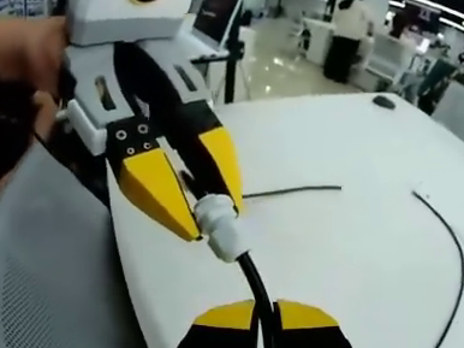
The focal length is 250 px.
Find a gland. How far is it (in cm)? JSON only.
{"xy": [219, 225], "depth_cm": 11.5}
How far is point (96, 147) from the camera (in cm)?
10.9
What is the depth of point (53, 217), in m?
0.232
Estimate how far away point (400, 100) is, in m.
1.014
